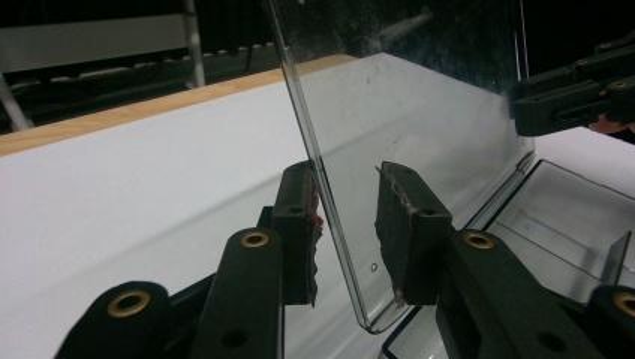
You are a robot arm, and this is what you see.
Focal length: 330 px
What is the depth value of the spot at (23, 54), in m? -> about 1.296 metres
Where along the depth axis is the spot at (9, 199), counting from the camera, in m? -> about 0.208 metres
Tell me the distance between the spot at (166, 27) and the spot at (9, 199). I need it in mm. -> about 1568 millimetres
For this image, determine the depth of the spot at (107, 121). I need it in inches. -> about 12.5 inches
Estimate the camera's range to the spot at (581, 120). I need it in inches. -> about 7.2 inches
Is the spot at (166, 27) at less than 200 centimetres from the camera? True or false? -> true
